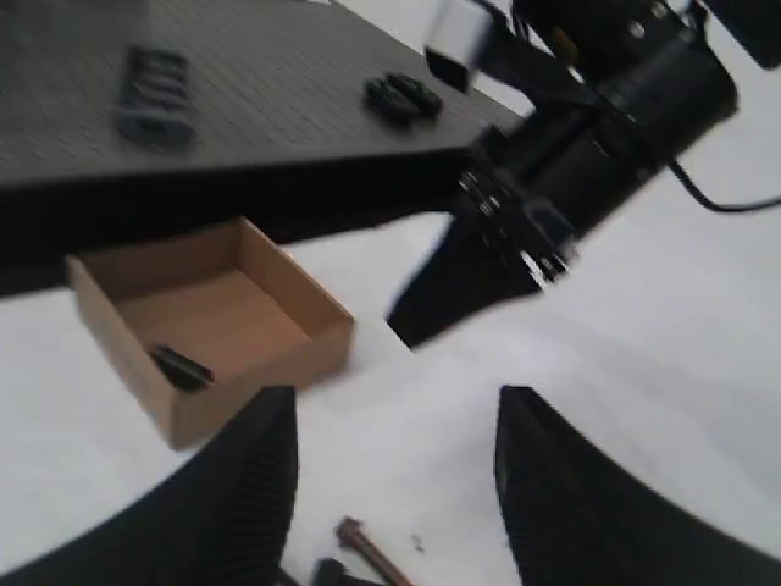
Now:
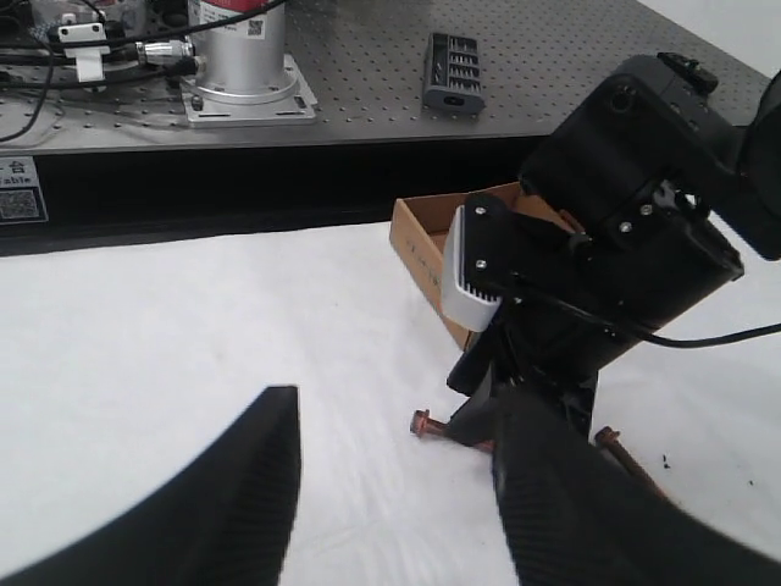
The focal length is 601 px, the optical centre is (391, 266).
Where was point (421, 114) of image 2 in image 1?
[111, 145]
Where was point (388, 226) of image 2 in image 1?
[71, 294]
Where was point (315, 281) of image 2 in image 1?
out of view
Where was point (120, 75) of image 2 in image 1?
out of view
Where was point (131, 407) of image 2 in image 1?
out of view
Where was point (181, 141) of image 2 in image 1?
out of view
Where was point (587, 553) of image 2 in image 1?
on the gripper
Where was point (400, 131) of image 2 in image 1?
[78, 167]
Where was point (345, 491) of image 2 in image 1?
out of view
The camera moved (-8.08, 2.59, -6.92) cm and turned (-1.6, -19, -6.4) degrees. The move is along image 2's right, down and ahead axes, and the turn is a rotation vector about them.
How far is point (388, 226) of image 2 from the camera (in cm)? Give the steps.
Same point in image 1: (71, 294)
Lens distortion: small
With the camera's turn undone = (71, 294) rotated by (1.6, 19, 6.4) degrees = (295, 253)
Disparity in x = 295 − 388 = -93 px
Pixels from centre = 295 − 391 = -96 px
Depth = (focal length × move right − pixels from centre × move ahead) ÷ disparity = (601 × (-8.08) − (-96) × (-6.92)) ÷ (-93) = (-4856.08 − 664.32) ÷ (-93) = -5520.4 ÷ (-93) = 59.4 cm
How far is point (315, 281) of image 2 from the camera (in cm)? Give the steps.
Same point in image 1: out of view, so can't triangulate
Depth by eye ≈ 52.0 cm
